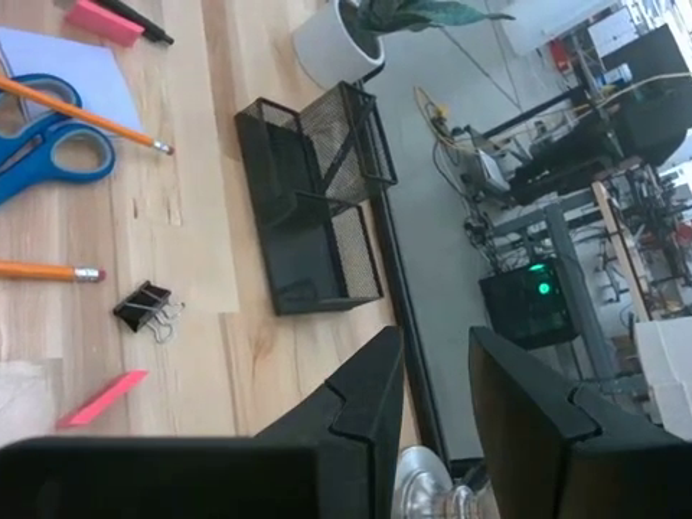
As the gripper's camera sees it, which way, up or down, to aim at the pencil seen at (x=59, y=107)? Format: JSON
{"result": "up"}
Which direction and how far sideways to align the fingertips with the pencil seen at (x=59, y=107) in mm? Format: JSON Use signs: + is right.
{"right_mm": -227}
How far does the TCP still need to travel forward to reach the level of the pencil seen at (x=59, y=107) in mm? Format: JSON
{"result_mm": 219}
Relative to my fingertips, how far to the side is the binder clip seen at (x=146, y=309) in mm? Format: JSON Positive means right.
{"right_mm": -178}
